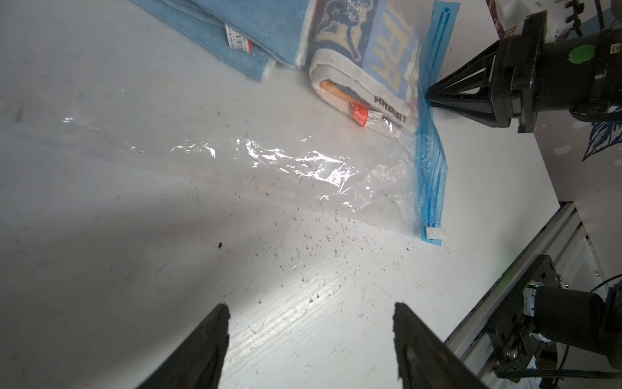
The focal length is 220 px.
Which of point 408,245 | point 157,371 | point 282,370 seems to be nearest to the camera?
point 157,371

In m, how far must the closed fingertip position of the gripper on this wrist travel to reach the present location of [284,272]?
0.082

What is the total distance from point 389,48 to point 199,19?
181 mm

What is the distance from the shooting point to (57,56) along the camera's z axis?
5.27 inches

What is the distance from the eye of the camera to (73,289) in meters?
0.121

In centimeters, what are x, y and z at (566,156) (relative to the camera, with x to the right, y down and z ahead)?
(52.7, -6.5, 44.8)

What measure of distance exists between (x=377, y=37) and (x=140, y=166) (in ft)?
0.771

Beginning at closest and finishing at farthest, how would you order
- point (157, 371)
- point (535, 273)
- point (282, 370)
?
1. point (157, 371)
2. point (282, 370)
3. point (535, 273)

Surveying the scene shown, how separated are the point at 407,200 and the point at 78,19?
30.3cm

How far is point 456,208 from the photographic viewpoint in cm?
28.5

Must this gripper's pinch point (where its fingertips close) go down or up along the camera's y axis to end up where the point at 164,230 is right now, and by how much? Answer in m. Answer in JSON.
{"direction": "up", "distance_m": 0.025}

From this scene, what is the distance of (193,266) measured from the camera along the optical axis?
14.8 cm

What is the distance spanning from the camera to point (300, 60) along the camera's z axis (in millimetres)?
185

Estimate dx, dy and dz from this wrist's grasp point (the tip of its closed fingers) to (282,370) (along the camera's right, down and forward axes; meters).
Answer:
(-0.020, 0.074, 0.066)

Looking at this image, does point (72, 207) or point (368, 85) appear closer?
point (72, 207)

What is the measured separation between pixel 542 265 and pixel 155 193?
1.671 feet

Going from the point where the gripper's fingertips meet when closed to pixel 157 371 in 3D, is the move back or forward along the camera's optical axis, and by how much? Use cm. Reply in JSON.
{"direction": "back", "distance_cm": 3.2}

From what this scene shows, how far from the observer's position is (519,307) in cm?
29.1

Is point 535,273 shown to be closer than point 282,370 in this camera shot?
No

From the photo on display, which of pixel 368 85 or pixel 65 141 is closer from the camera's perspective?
pixel 65 141

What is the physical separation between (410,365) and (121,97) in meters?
0.211

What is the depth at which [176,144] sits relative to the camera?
0.154 m

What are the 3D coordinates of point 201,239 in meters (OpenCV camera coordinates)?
(-0.075, 0.032, 0.152)

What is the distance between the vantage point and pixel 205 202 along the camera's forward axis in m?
0.157

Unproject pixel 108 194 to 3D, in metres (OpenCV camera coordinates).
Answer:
(-0.124, 0.003, 0.134)

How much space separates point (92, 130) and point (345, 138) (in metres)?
0.192

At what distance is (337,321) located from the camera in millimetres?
186
